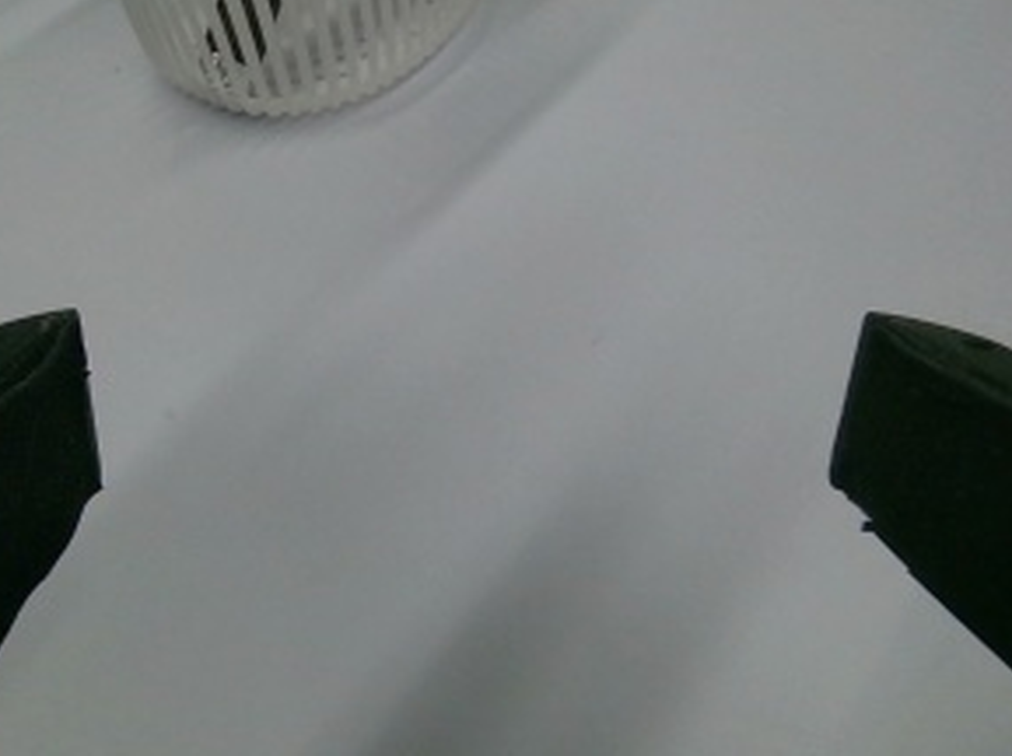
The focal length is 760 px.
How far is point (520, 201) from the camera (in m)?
0.222
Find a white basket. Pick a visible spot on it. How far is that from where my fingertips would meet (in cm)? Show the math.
Where the fingertips would meet: at (477, 350), depth ≈ 11.2 cm
White basket: at (288, 8), depth ≈ 20.5 cm
Ahead = object depth - fingertip depth = 20.5 - 11.2 = 9.3 cm
Right of the fingertips ≈ -4.3 cm
Down from the fingertips ≈ -9.1 cm
Distance = sqrt(ahead^2 + right^2 + down^2) = sqrt(9.3^2 + (-4.3)^2 + (-9.1)^2) = 13.7 cm
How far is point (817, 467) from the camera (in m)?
0.176
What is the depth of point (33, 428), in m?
0.078
